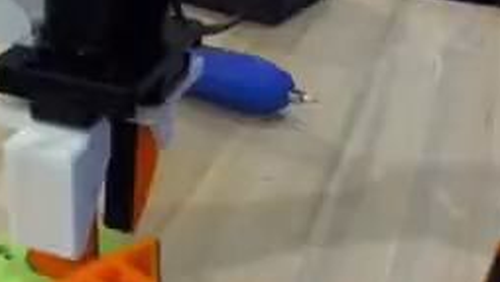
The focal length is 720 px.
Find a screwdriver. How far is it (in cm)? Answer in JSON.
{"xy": [241, 83], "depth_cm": 59.7}
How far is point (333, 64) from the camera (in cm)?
71.8
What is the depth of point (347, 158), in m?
0.565
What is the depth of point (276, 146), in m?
0.575
